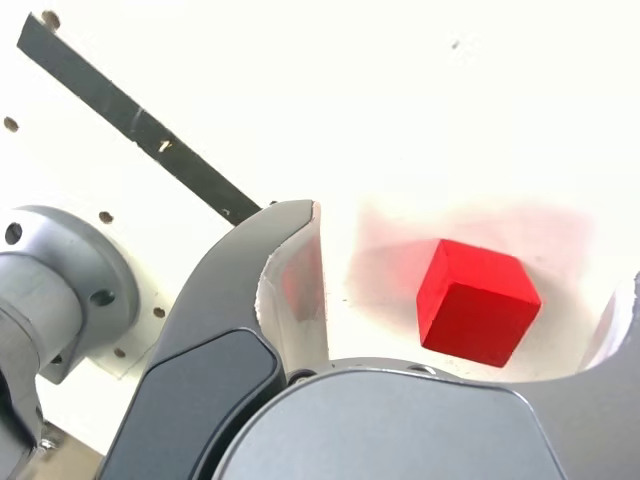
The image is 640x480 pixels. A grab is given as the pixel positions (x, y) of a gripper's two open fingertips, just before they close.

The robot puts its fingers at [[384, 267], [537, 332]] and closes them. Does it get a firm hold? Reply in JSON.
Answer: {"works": true}

